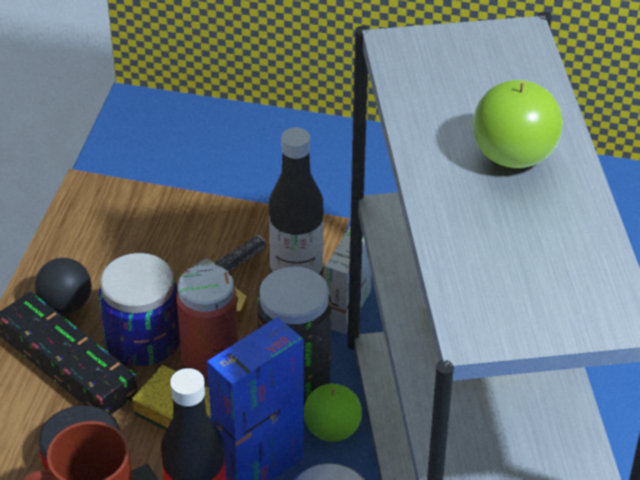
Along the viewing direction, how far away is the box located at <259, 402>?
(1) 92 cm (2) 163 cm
(2) 163 cm
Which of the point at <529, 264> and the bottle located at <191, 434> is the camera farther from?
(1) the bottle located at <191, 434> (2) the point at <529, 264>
(1) the bottle located at <191, 434>
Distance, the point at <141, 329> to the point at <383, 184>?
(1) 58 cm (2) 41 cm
(2) 41 cm
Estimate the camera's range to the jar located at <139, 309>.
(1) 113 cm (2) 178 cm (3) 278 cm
(2) 178 cm
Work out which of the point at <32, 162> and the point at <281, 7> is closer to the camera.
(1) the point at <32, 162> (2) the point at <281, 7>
(2) the point at <281, 7>
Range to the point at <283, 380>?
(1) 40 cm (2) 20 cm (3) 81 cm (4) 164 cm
(4) 164 cm
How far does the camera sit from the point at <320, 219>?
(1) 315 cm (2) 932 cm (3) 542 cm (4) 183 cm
(4) 183 cm
